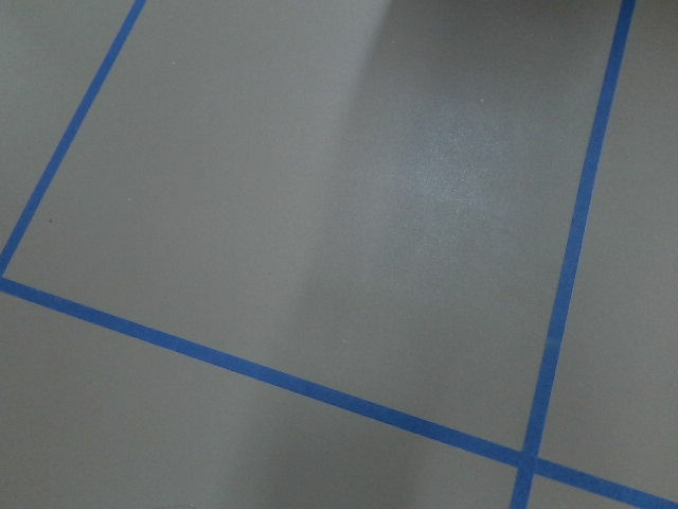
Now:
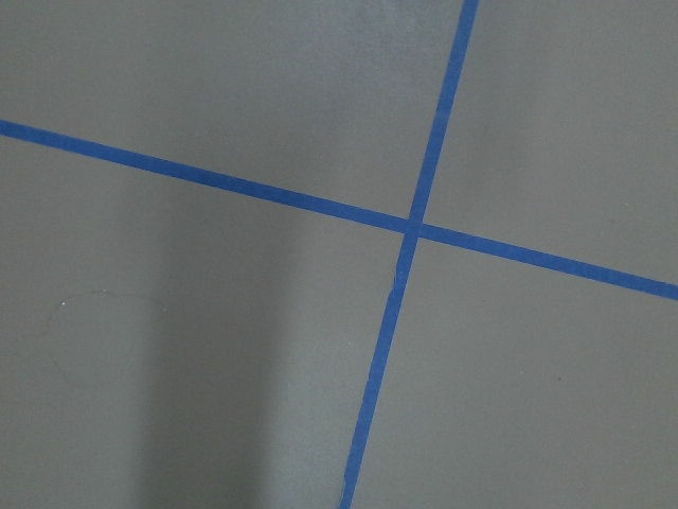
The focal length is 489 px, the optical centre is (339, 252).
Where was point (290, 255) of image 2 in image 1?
[394, 482]
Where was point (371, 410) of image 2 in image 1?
out of view
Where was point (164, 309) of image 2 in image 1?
out of view
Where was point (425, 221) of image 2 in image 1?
[540, 455]
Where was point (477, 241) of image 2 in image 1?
[599, 483]
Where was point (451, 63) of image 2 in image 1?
[560, 293]
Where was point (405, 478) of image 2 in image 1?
out of view
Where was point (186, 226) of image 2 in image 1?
[288, 440]
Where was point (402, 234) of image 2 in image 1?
[516, 468]
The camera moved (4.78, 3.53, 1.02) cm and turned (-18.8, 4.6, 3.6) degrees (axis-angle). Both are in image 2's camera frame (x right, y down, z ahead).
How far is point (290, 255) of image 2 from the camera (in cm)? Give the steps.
Same point in image 1: (394, 482)
Lens distortion: small
Without the rotation = (394, 482) rotated by (18.8, -4.6, -3.6) degrees = (359, 304)
Parallax in x = 359 − 290 = 69 px
Pixels from centre = 359 − 339 = 20 px
Depth = (focal length × move right − pixels from centre × move ahead) ÷ parallax = (489 × 4.78 − 20 × 1.02) ÷ 69 = (2337.42 − 20.4) ÷ 69 = 2317.02 ÷ 69 = 33.6 cm
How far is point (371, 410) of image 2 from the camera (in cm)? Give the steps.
Same point in image 1: out of view, so can't triangulate
Estimated depth ≈ 34.4 cm
